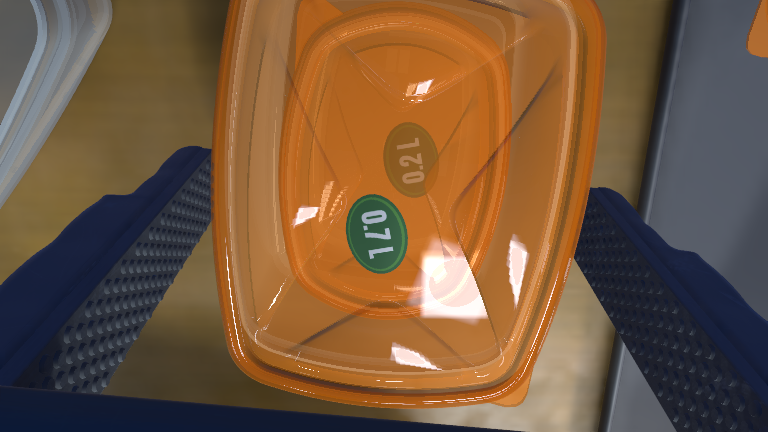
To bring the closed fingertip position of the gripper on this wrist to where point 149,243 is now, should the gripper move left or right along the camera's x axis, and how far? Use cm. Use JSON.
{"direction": "left", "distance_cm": 5.8}

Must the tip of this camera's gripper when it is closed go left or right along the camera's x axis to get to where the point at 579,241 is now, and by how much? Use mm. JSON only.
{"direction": "right", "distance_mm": 58}

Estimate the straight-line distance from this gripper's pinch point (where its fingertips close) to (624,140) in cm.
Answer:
11.7

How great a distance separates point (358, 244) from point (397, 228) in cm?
1.4

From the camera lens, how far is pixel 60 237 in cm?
13.6

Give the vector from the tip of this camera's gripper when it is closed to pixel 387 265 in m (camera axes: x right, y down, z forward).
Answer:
(-0.003, 0.021, 0.003)

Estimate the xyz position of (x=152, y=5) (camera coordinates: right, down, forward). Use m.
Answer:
(-0.089, -0.081, 0.249)

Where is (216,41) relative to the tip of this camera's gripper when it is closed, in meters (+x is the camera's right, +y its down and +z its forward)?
(-0.070, -0.064, 0.046)

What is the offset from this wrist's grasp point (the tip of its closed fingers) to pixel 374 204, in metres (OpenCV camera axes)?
(-0.007, 0.001, -0.005)

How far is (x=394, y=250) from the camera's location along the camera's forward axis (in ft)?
0.69

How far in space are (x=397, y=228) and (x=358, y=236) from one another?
0.50 inches

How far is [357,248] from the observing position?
0.686 ft

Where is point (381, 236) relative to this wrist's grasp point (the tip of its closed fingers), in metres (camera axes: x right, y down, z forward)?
(-0.005, 0.011, -0.001)

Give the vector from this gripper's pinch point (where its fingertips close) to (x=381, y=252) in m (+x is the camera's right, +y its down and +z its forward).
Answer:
(-0.005, 0.016, 0.001)

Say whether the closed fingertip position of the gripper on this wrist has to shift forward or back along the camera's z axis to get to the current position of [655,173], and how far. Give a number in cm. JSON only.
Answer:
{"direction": "forward", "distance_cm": 5.3}

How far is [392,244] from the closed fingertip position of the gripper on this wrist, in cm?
1.4

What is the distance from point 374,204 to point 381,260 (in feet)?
0.07

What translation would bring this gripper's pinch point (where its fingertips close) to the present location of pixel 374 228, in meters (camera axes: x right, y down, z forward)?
(-0.007, 0.008, -0.002)

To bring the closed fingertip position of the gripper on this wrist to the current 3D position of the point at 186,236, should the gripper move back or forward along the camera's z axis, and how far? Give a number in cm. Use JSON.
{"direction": "back", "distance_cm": 3.1}

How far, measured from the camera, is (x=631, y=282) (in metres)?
0.16
